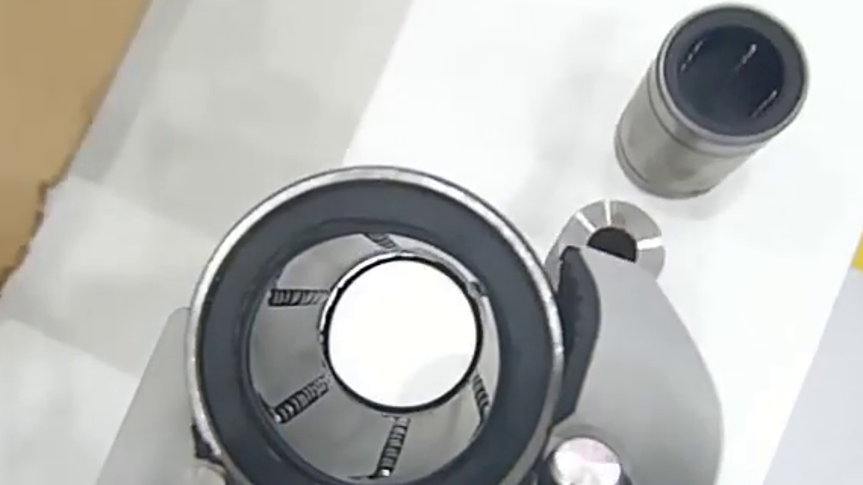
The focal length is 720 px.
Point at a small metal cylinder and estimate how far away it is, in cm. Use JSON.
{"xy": [724, 84], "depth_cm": 28.0}
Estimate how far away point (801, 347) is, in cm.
29.3
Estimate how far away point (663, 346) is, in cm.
9.6
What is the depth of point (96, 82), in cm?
17.3
